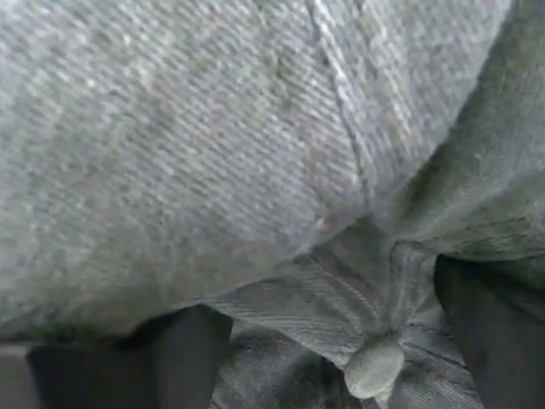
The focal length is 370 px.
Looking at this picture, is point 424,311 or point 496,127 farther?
point 424,311

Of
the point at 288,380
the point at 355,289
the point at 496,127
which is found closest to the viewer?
the point at 496,127

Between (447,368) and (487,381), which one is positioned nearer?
(487,381)

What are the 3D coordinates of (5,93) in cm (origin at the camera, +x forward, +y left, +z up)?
(4.9, 3.4, 1.4)

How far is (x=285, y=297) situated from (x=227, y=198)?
50 mm

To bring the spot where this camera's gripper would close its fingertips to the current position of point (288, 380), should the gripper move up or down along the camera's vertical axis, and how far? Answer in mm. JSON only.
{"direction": "down", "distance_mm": 39}

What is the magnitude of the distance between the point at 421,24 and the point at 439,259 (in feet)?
0.227

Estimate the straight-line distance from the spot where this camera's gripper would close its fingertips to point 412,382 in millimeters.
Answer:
45

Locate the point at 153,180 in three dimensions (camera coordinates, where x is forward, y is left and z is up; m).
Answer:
(0.054, 0.017, 0.003)

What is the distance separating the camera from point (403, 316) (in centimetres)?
10.5

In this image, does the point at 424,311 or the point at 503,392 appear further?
the point at 424,311

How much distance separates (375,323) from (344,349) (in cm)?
1.2

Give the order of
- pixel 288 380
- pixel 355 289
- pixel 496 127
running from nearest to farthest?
1. pixel 496 127
2. pixel 355 289
3. pixel 288 380

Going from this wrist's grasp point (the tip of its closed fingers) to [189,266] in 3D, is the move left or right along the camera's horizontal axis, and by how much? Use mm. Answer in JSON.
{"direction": "left", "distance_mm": 32}

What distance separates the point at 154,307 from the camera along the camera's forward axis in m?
0.065

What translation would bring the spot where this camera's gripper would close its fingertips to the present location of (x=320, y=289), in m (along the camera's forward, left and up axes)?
(-0.011, 0.006, -0.003)

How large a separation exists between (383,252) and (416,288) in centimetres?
1.6

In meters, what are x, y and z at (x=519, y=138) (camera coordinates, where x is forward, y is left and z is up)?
(0.058, -0.041, 0.011)

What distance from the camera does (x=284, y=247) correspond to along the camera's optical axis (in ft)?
0.206

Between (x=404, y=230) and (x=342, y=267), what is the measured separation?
23 mm

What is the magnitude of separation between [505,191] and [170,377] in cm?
7.0

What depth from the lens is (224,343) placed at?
92 mm

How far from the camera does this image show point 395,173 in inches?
2.41

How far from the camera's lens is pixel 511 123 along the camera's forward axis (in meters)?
0.058

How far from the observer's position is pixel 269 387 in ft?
0.395

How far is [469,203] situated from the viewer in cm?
6.8

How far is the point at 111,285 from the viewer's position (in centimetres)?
5.9
